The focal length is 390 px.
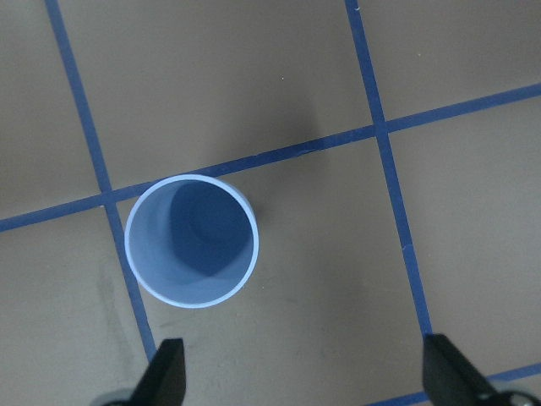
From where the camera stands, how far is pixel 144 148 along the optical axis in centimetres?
32.6

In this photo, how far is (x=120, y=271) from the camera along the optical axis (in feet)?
1.103

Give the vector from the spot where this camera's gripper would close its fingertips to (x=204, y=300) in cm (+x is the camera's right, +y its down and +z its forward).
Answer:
(-5.2, 0.1, 7.6)

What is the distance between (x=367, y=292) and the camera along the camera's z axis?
13.26 inches

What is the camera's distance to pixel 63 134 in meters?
0.325

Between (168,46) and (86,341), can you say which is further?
(86,341)

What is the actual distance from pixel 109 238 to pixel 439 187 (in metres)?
0.281

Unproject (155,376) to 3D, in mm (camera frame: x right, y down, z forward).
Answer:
(-35, 52, 117)

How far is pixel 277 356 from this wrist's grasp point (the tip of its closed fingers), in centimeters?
19.8

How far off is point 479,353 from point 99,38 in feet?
1.368

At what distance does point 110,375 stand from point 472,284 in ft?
1.064

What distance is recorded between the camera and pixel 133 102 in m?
0.323

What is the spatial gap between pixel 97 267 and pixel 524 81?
388 mm

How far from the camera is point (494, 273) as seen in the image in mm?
335

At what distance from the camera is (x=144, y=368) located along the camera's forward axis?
0.344m

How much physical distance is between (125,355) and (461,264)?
30.1 cm

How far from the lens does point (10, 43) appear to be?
0.319 m

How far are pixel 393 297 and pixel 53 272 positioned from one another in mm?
292

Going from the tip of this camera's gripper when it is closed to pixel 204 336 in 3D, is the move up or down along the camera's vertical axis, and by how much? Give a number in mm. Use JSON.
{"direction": "down", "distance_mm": 58}

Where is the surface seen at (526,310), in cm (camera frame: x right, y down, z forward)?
(21.9, 9.3, 33.8)

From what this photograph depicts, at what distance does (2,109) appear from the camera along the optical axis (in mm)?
323

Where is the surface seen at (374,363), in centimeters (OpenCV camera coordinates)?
(8.9, 14.0, 34.3)

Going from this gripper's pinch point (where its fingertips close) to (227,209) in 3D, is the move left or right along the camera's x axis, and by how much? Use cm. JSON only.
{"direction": "left", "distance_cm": 4.9}

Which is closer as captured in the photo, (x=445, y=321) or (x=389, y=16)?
(x=389, y=16)
